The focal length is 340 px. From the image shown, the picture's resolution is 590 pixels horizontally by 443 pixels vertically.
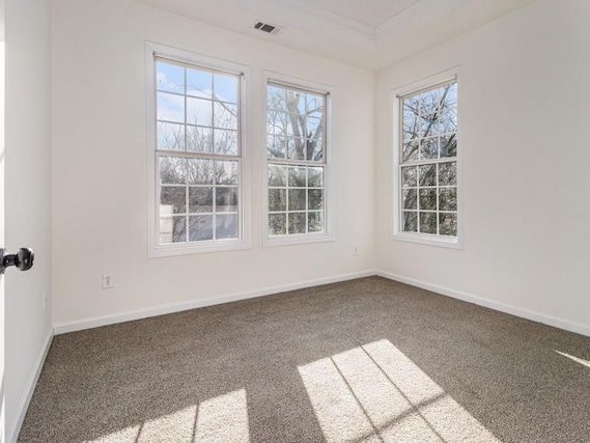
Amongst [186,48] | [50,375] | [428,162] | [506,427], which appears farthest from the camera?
[428,162]

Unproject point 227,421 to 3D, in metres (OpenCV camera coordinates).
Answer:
(-0.33, 0.99, 1.70)

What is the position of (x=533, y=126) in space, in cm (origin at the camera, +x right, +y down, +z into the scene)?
(214, -86, 298)

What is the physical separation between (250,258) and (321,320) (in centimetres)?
113

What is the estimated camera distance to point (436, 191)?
4003 mm

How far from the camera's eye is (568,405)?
1.74 m

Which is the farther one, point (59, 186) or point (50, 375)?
point (59, 186)

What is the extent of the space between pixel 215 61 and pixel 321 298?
107 inches

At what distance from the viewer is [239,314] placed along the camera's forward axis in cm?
328

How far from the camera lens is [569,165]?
2.75 meters

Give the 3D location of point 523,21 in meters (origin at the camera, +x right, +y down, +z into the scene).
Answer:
(2.07, -1.82, 3.02)

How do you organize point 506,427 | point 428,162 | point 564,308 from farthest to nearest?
point 428,162 → point 564,308 → point 506,427

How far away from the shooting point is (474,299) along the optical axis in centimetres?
352

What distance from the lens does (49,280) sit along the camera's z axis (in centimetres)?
275

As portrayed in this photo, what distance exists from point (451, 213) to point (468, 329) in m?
1.45

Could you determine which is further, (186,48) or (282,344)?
(186,48)

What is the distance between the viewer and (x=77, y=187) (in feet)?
9.62

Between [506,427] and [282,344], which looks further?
[282,344]

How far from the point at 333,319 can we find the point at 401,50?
3185 millimetres

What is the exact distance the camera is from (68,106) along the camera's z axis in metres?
2.88

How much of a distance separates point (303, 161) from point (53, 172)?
8.21 ft

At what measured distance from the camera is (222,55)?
3581 millimetres

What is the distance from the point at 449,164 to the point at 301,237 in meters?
1.91
